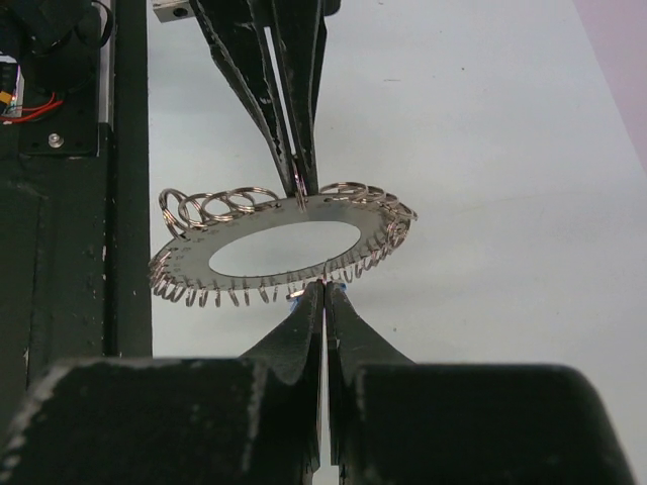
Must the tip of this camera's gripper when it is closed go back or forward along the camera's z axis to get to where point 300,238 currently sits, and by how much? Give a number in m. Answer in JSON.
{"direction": "forward", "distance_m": 0.289}

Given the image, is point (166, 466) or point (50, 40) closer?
point (166, 466)

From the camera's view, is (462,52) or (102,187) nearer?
(102,187)

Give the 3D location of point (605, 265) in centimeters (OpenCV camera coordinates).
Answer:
(37.0, 2.7, 52.2)

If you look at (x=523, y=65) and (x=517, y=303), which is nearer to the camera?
(x=517, y=303)

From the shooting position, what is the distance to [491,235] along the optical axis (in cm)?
49.7

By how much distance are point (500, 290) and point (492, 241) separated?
0.203 feet

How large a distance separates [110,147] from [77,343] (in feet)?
0.683

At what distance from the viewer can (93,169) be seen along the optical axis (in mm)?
409

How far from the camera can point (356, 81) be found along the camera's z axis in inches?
20.70

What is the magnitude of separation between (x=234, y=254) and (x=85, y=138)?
7.82 inches

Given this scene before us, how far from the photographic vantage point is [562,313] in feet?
1.587

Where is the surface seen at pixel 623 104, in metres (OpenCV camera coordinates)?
(0.469, -0.224, 0.620)

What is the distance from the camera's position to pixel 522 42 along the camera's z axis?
62.5 centimetres

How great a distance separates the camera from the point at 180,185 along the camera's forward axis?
0.428 m

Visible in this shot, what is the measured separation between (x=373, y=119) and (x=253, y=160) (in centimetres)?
16.9

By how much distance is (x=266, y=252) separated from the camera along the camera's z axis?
42.6 cm

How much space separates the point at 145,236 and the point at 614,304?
574mm

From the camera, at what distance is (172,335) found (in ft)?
1.250

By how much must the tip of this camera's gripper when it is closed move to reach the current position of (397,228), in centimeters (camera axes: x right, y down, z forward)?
(3.8, -2.5, 5.8)

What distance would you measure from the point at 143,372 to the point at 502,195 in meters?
0.552

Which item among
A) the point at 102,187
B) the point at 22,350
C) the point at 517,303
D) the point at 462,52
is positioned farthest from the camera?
the point at 462,52

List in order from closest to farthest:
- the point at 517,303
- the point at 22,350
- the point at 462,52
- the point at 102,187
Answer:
the point at 22,350
the point at 102,187
the point at 517,303
the point at 462,52

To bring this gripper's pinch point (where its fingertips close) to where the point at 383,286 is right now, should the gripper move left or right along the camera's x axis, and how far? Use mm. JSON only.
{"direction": "right", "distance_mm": 63}

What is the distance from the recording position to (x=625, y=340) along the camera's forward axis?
492 millimetres

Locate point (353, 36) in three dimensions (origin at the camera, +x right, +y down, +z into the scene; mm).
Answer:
(35, -291, 549)

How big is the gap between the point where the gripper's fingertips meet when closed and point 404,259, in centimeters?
32.3
